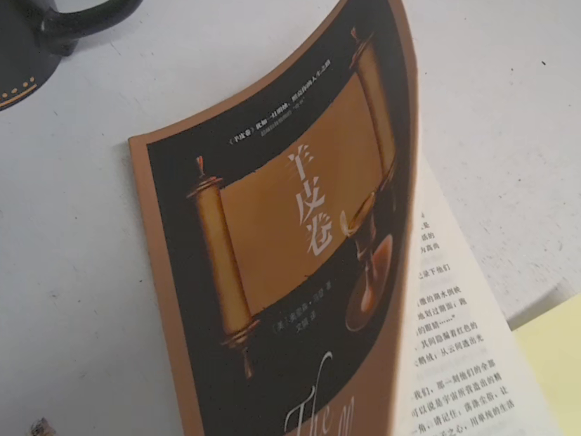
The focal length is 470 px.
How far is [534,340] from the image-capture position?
225mm

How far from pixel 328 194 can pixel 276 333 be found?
0.178 feet

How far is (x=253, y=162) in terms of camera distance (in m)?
0.22

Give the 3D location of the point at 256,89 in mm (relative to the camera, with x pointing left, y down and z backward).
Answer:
(16, -61, -239)

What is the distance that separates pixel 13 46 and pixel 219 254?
0.441ft

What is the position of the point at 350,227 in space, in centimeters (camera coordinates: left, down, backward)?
(-2.2, 0.3, -16.4)

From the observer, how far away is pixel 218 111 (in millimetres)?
251

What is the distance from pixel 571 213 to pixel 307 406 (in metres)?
0.20

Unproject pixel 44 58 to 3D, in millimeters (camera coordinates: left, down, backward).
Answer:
(125, -78, -253)

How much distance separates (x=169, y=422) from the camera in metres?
0.20

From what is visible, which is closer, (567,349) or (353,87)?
(353,87)

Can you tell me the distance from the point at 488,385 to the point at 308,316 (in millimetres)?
101

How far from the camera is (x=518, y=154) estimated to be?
0.916ft

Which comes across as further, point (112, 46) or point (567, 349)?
point (112, 46)

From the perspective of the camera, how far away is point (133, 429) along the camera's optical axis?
19.9 centimetres

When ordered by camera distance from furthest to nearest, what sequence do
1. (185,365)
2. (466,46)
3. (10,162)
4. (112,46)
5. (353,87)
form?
(466,46)
(112,46)
(10,162)
(185,365)
(353,87)

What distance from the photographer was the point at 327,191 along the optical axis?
181mm

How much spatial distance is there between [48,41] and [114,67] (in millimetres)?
38

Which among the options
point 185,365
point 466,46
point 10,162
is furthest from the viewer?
point 466,46

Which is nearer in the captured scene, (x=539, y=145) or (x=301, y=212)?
(x=301, y=212)

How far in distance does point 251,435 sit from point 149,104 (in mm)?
172

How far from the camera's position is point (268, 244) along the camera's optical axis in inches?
7.99

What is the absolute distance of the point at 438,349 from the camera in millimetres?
219
